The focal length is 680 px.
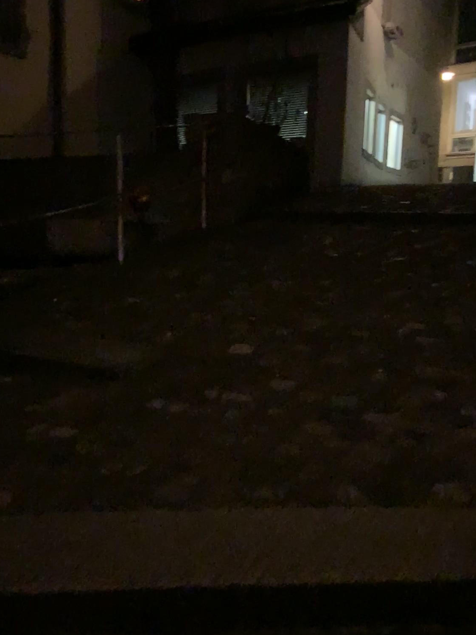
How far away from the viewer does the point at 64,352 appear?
2.72m

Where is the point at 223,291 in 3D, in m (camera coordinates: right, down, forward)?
(-0.07, -0.13, 3.47)

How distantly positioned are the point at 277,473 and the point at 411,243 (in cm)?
311

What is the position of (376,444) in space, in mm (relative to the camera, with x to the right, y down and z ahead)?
(405, 373, 1965)

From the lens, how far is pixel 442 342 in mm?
2772

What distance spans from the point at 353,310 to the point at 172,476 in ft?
5.42

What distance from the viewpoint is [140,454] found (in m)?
1.89

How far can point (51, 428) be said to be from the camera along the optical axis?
6.77ft

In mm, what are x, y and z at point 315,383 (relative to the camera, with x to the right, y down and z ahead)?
(276, 237, 2394)

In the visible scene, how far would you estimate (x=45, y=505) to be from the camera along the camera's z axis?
1.60 meters

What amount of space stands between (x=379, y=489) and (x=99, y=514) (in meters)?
0.70

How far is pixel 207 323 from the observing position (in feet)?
9.87

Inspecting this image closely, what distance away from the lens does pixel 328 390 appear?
2341 mm

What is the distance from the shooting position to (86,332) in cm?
292

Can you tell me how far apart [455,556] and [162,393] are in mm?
1173

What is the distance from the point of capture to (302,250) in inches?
172
